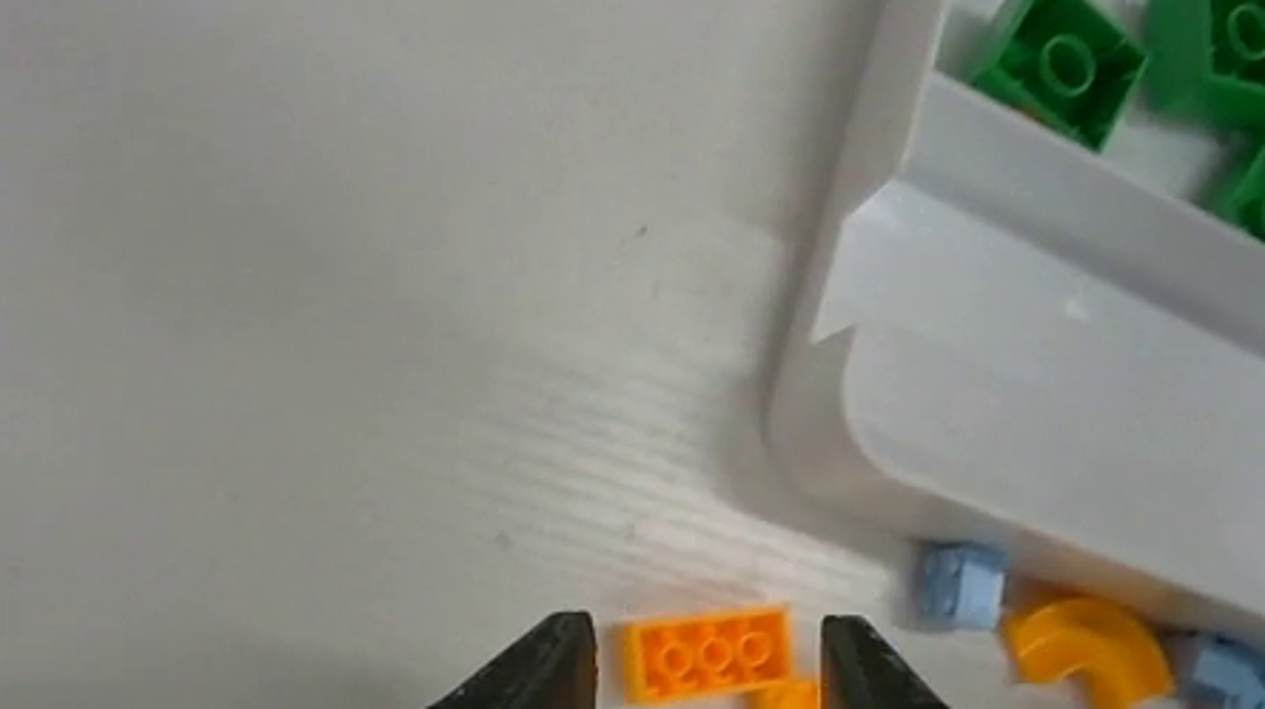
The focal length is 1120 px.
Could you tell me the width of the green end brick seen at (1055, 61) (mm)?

about 35 millimetres

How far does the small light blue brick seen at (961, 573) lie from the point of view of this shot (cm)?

about 22.9 centimetres

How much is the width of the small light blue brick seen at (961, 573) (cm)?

about 1.9 centimetres

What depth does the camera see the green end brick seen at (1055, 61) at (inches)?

about 9.6 inches

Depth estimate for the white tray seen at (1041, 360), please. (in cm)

about 25.5 centimetres

